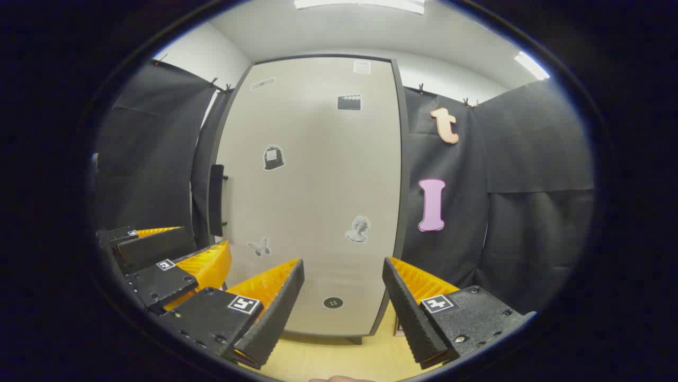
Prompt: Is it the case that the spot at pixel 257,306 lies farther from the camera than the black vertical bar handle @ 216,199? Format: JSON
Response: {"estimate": false}

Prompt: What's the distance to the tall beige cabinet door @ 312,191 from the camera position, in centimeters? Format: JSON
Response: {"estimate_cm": 30.5}

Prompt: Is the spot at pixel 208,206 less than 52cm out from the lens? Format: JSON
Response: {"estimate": true}

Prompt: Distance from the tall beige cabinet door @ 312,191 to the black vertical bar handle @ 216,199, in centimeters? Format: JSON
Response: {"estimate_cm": 19.5}

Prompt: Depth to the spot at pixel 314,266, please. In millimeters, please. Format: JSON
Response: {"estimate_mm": 306}

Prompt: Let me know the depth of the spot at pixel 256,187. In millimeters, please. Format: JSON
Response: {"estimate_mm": 305}

